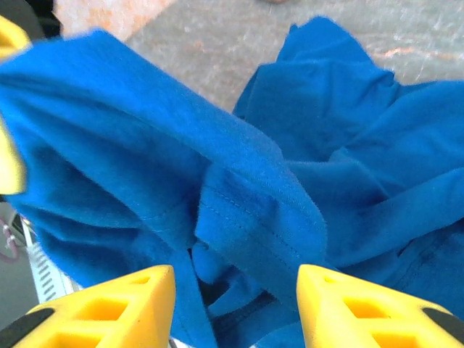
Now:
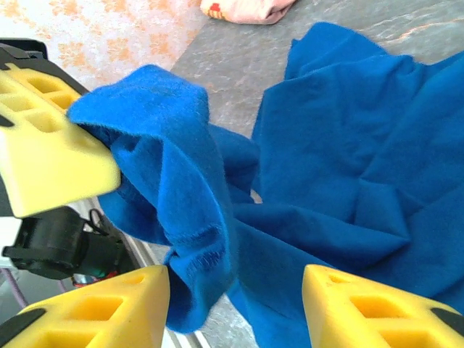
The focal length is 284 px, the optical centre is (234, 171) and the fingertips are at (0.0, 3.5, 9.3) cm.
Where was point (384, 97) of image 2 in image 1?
[363, 101]
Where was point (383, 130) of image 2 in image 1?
[355, 129]
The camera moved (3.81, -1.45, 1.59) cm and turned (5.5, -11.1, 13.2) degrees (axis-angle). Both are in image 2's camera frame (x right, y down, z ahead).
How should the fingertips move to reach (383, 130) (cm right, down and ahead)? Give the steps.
Match in image 1: (355, 129)
Lens distortion: small
Without the rotation = (355, 129) rotated by (-5.5, 11.1, -13.2) degrees = (412, 118)
Parallax in x = 412 − 383 = 29 px
Pixels from centre = 412 − 234 = 178 px
Depth = (focal length × move right − pixels from centre × move ahead) / parallax = (284 × 3.81 − 178 × 1.59) / 29 = (1082.04 − 283.02) / 29 = 799.02 / 29 = 27.6 cm
Right of the camera = (x − centre x) × depth / focal length = (383 − 234) × 27.6 / 284 = 14.5 cm
Down from the camera = (y − centre y) × depth / focal length = (130 − 171) × 27.6 / 284 = -4.0 cm
Offset = (right, down, depth) − fingertips = (14.5, -4.0, 27.6) − (0.0, 3.5, 9.3) = (14.5, -7.5, 18.3) cm
Would closing now pinch that exact spot? no
